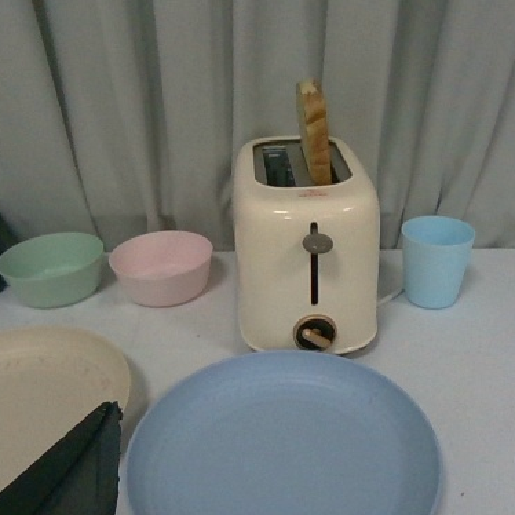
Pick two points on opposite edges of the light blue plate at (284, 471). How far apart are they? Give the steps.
Physical span ≈ 21.8 cm
Edges: (127, 475), (439, 475)
Span in pixels = 439 - 127 = 312 px
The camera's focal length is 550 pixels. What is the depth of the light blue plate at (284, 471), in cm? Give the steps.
Depth = focal length · physical span / span in pixels = 550 · 21.8 / 312 = 38.4 cm
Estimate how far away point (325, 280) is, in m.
0.473
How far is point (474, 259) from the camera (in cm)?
68.9
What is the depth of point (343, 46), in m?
0.560
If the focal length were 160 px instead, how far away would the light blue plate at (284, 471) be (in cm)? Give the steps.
Depth = focal length · physical span / span in pixels = 160 · 21.8 / 312 = 11.2 cm
